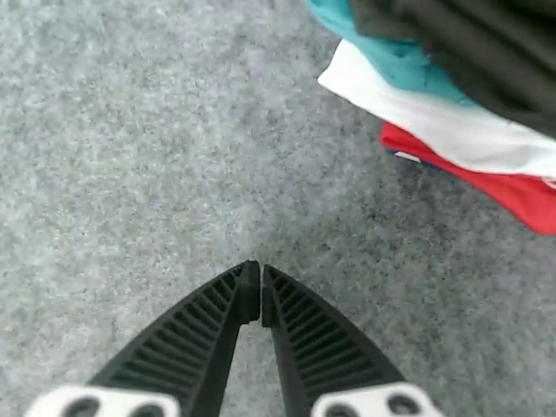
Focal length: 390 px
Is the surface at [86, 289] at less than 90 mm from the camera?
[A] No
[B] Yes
[A] No
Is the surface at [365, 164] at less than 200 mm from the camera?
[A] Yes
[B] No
[A] Yes
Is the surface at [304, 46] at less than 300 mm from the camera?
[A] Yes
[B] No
[A] Yes
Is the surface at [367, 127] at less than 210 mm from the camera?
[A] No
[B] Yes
[B] Yes
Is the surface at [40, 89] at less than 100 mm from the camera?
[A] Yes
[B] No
[B] No
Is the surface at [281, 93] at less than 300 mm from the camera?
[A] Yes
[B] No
[A] Yes
